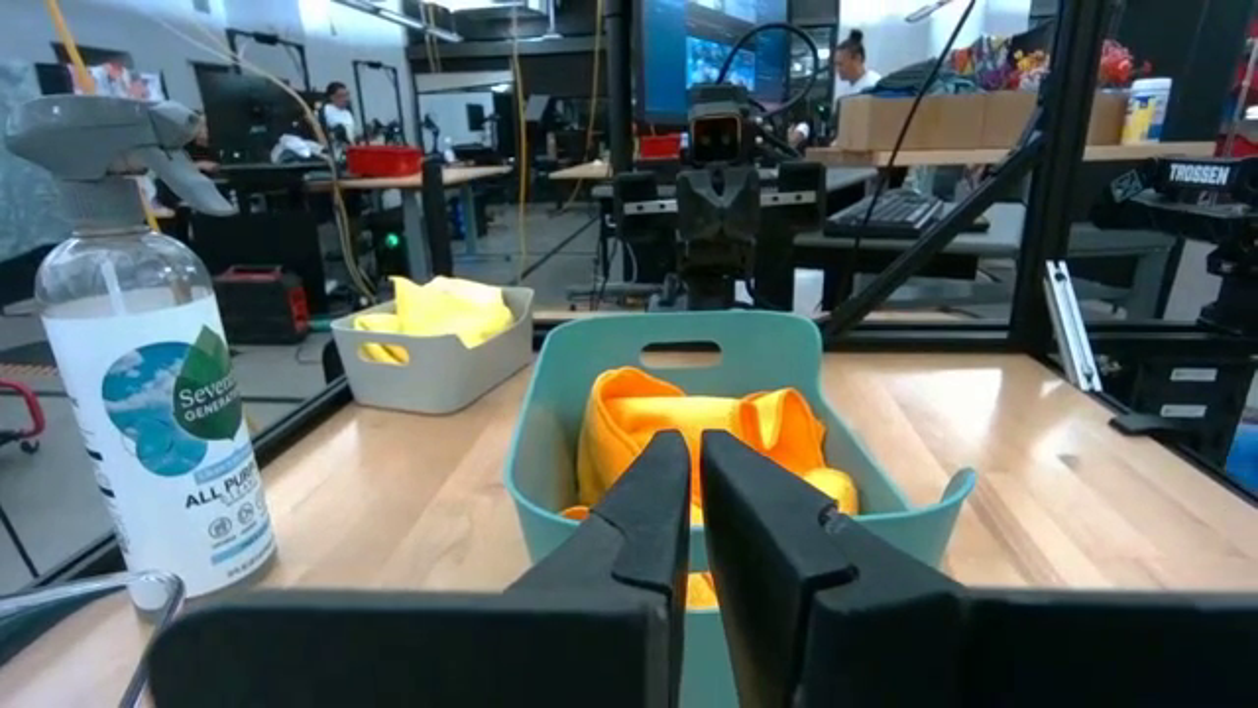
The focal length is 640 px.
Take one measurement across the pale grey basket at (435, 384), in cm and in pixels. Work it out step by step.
Actual size ≈ 20.6 cm
Edges: (345, 366), (532, 343)
Size in pixels = √((532 - 345)² + (366 - 343)²) = 188 px
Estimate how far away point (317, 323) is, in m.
4.233
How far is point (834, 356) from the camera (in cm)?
75.0
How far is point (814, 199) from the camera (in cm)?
57.0
